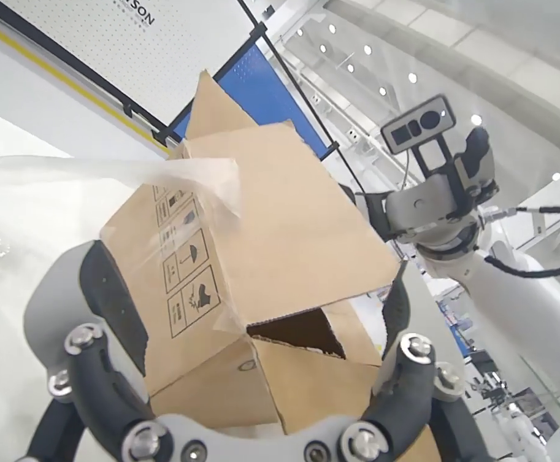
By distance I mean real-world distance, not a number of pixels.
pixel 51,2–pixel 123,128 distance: 0.8 meters.
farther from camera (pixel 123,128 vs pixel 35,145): Pixel 123,128.
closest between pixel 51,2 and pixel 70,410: Pixel 70,410.
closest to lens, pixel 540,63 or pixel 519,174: Pixel 540,63.
